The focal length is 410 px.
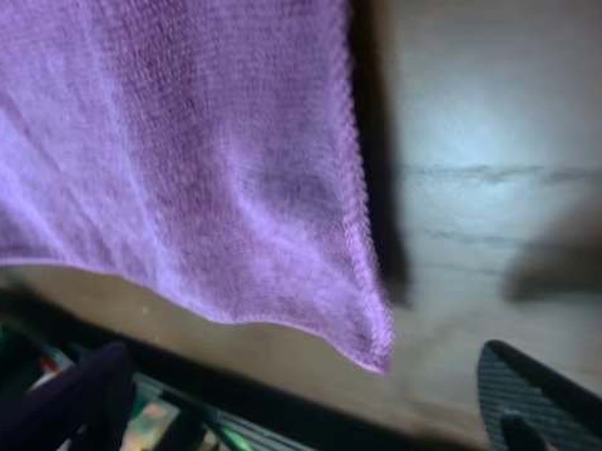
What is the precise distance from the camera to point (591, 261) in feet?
0.257

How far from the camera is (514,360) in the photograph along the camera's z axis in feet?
0.268

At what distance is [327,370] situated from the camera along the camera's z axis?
0.557 ft

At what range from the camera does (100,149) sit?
14.4 centimetres

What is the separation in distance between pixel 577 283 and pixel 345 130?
0.057m

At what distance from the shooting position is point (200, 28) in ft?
0.292

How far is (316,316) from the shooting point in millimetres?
139

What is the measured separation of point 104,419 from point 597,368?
0.111 meters

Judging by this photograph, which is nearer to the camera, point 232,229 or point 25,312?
point 232,229

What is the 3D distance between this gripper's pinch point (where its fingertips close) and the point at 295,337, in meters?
0.071

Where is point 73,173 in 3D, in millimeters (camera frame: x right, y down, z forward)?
(-95, -22, 169)

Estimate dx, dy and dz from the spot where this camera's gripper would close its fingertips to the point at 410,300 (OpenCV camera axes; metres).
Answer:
(0.031, -0.014, 0.018)

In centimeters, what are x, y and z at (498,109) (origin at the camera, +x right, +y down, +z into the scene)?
(3.4, -2.0, 6.9)

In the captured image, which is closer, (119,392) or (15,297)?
(119,392)

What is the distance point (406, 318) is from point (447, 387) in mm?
34

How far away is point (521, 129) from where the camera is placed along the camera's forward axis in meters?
0.069

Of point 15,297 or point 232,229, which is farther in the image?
point 15,297

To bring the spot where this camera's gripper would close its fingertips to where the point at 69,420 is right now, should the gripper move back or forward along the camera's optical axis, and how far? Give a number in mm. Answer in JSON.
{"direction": "back", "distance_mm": 24}

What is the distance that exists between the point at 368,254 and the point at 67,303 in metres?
0.327

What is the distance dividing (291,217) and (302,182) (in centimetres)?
1.3

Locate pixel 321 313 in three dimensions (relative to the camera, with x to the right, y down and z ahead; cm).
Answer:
(0.7, 3.0, 13.6)

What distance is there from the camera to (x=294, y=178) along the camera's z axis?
10.4 cm

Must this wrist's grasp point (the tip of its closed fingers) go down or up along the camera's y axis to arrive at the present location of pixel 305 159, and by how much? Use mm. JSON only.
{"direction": "up", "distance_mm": 50}

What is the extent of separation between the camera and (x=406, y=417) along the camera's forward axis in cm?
16.3

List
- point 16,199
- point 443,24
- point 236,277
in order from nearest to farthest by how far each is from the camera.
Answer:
point 443,24 < point 236,277 < point 16,199

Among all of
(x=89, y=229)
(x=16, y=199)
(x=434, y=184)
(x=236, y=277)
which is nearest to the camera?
(x=434, y=184)

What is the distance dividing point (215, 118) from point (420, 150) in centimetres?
5.4
